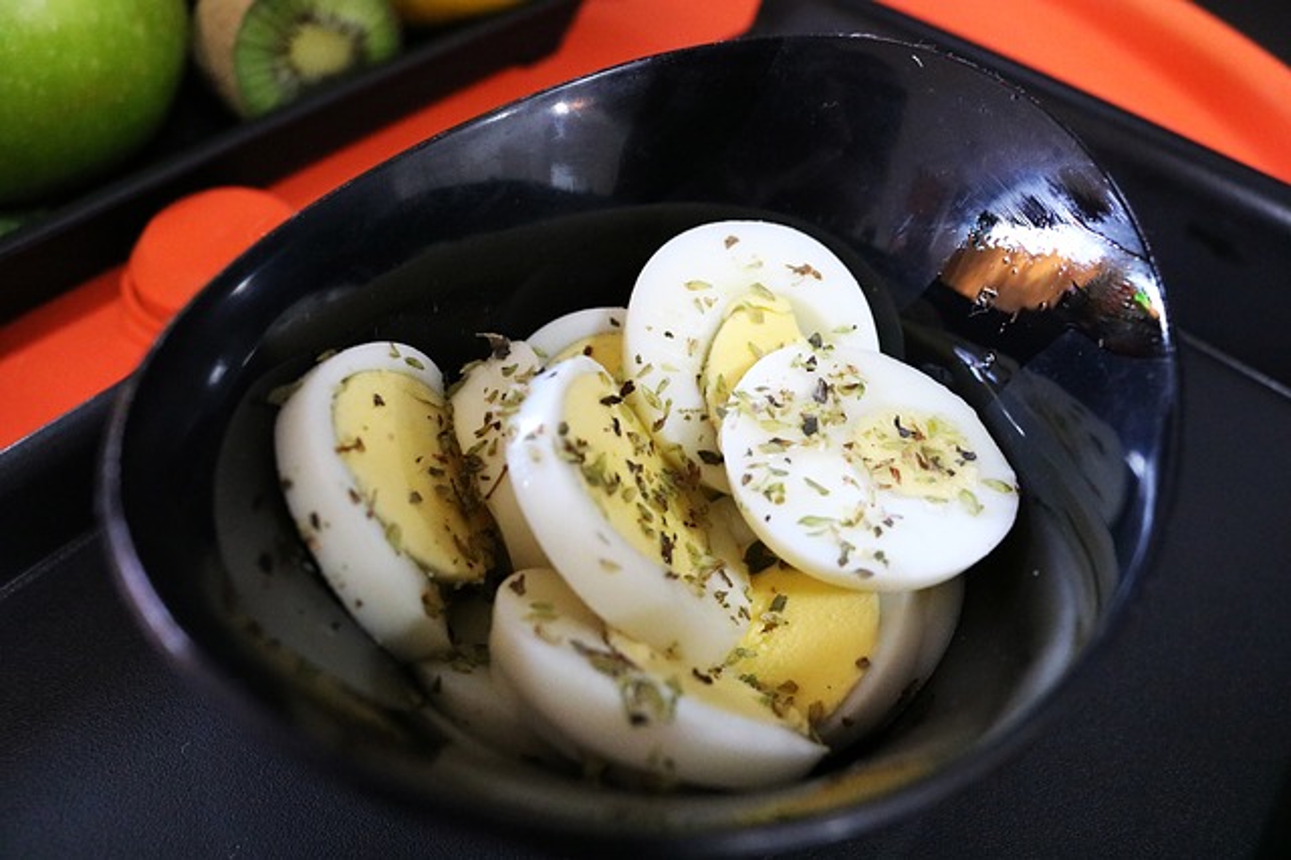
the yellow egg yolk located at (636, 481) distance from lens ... 0.267 metres
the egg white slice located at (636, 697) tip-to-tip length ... 0.046 metres
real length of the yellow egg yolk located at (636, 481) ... 0.036 metres
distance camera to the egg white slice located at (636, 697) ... 0.237 metres
